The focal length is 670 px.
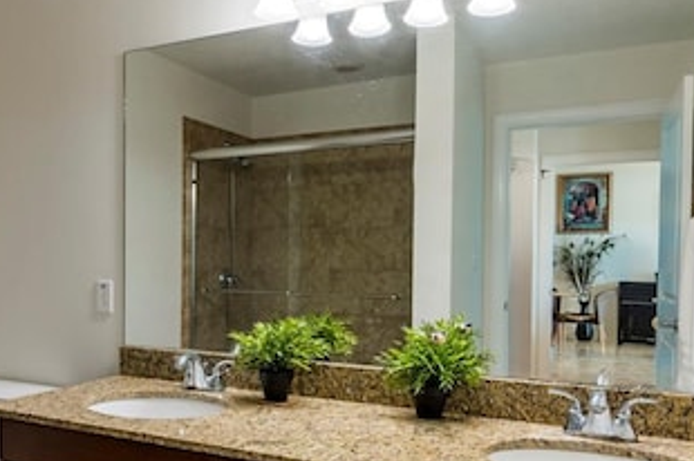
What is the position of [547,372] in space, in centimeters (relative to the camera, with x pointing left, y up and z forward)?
(-49, -36, 175)

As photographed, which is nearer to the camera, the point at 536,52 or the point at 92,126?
the point at 536,52

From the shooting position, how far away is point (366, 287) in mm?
1988

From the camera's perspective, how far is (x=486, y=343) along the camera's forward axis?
1.81 metres

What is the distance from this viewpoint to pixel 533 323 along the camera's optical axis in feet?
5.86

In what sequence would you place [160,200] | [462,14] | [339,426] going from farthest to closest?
[160,200], [462,14], [339,426]

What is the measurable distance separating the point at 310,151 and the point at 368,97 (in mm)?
234

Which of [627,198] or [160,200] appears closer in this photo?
[627,198]

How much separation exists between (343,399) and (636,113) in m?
1.05

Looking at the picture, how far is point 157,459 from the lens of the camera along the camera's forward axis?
1487mm

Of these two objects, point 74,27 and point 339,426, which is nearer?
point 339,426

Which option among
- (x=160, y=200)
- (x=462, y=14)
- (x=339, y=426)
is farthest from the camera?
(x=160, y=200)

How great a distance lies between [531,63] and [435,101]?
0.85 ft

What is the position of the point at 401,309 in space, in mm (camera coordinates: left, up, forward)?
(-147, -230, 1933)

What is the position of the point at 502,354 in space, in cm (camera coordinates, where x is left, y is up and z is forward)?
(-39, -33, 179)

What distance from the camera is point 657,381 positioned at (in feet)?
5.44

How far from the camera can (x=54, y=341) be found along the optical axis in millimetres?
2382

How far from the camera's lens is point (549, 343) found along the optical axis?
1.76 m

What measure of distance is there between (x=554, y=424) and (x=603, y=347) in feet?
0.72

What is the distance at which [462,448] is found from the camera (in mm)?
1449

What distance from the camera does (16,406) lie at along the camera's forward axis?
5.56ft

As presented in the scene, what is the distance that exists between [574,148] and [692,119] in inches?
9.9

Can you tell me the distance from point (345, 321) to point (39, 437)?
91cm
